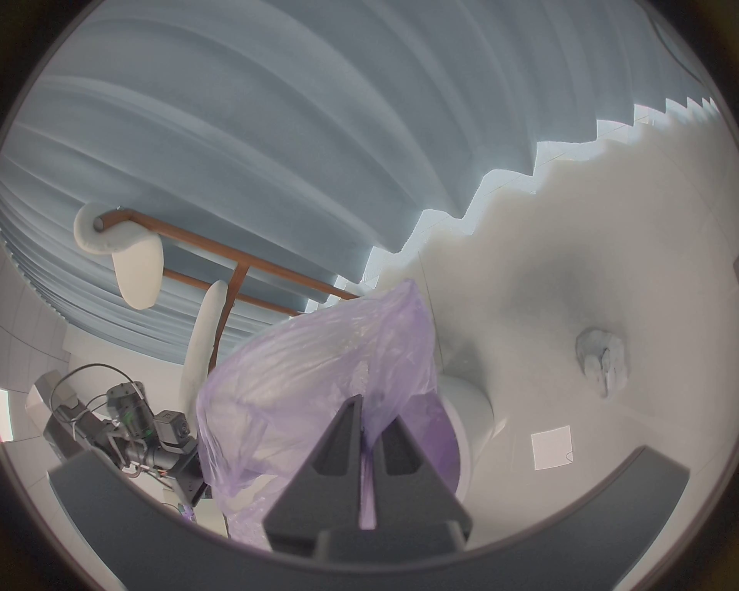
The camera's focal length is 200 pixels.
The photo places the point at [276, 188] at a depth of 43.5 cm.
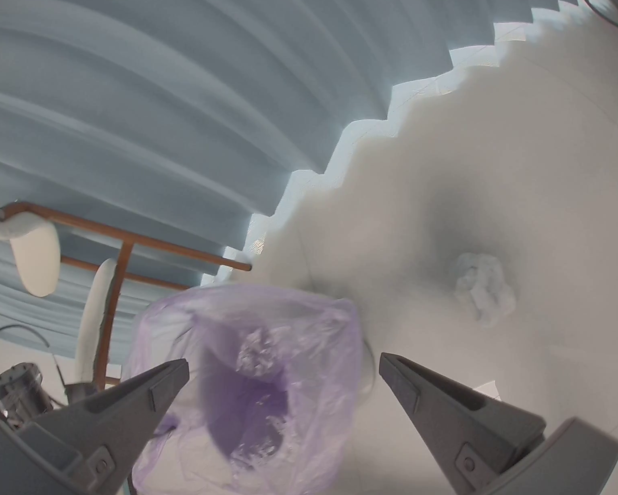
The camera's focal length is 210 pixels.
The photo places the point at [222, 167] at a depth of 47.6 cm.
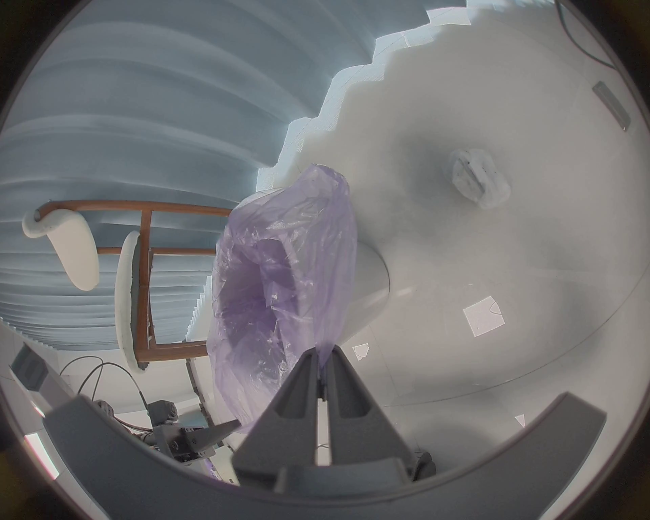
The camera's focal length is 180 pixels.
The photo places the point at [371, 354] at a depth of 34.3 cm.
